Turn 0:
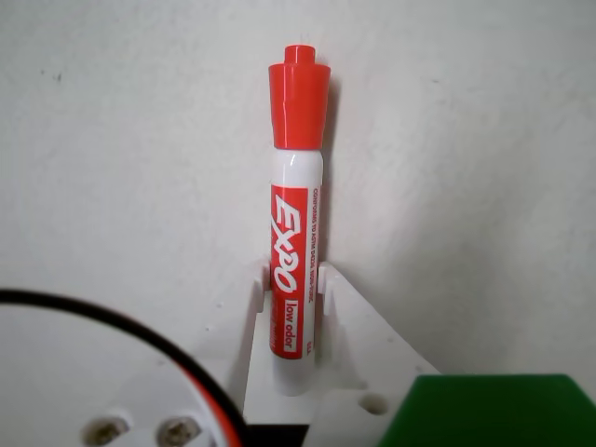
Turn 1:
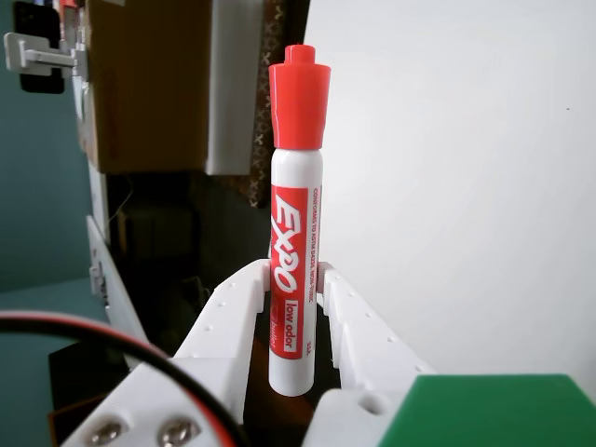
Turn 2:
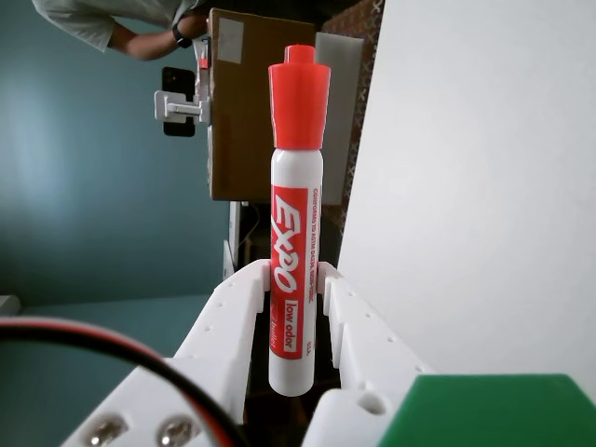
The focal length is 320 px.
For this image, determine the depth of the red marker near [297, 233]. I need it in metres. About 0.134 m
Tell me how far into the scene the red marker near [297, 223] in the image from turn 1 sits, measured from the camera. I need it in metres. About 0.135 m
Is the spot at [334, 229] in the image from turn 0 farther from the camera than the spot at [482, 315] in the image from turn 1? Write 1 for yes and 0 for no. 0
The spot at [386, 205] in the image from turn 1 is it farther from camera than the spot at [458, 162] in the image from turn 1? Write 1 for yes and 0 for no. 1
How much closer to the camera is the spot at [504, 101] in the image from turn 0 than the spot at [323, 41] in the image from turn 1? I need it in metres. 0.315 m
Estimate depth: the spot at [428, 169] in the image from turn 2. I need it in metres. About 0.361 m
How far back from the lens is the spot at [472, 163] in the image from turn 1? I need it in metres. About 0.308 m
